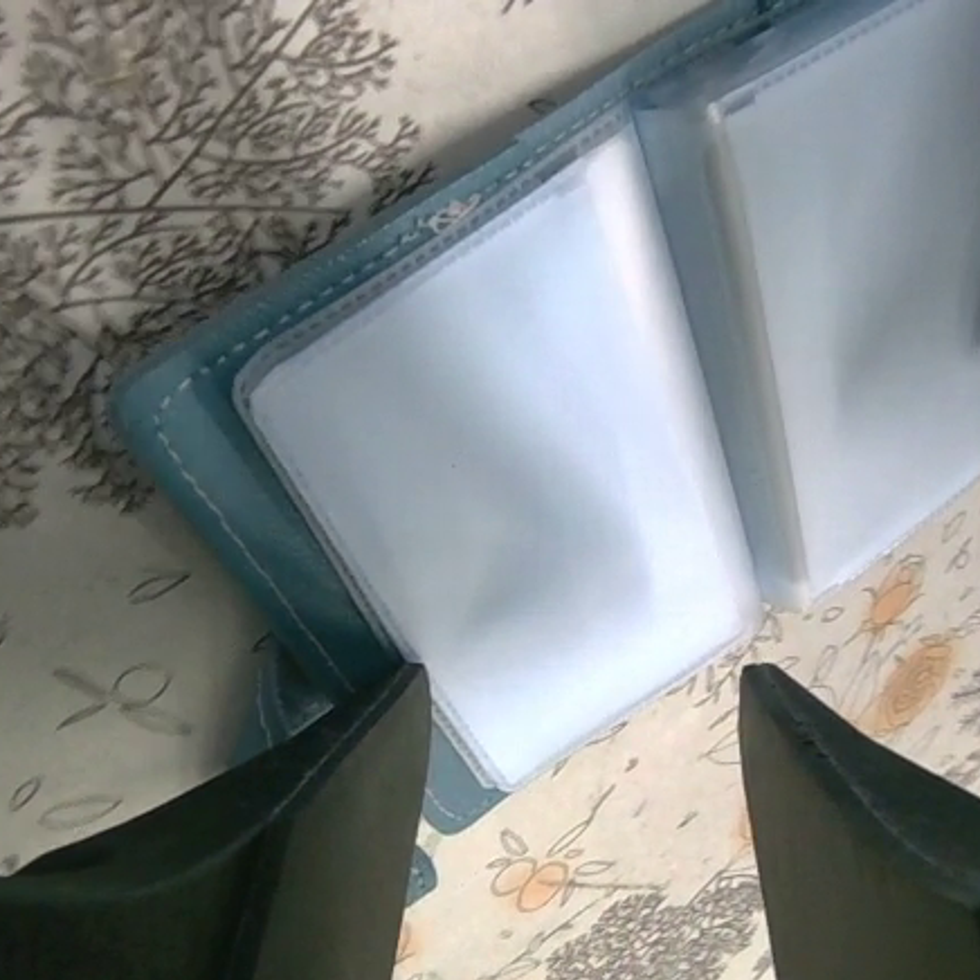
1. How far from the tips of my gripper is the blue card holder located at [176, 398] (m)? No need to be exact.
The gap is 0.07 m.
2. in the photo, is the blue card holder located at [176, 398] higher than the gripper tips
Yes.
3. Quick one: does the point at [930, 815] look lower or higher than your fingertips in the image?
In the image, the point at [930, 815] appears lower than the fingertips.
